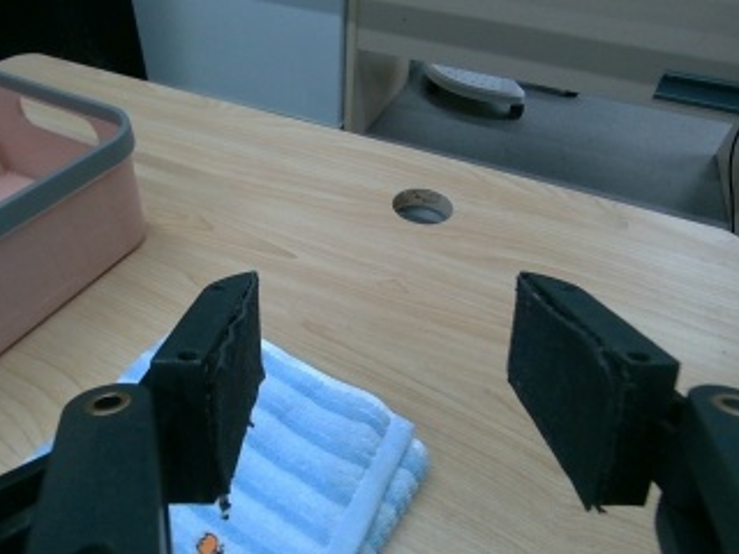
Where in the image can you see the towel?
(317, 451)
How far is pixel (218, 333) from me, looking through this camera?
76 millimeters
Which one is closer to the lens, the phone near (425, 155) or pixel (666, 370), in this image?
No phone in view, so I can't say.
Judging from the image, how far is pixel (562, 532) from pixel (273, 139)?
393 millimeters
